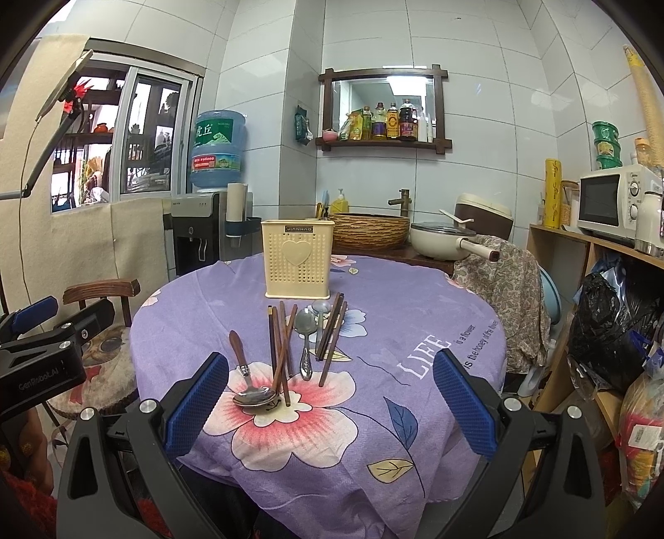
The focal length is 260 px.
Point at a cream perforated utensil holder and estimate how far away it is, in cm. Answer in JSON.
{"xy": [297, 261], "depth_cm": 49.6}
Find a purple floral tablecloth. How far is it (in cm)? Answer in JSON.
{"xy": [415, 331], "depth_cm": 37.7}
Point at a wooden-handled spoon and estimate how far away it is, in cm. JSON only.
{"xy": [245, 373], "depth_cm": 27.2}
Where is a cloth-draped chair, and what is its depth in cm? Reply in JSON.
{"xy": [502, 290], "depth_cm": 82.8}
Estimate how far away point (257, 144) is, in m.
1.120
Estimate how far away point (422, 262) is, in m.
0.931
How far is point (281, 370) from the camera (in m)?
0.285
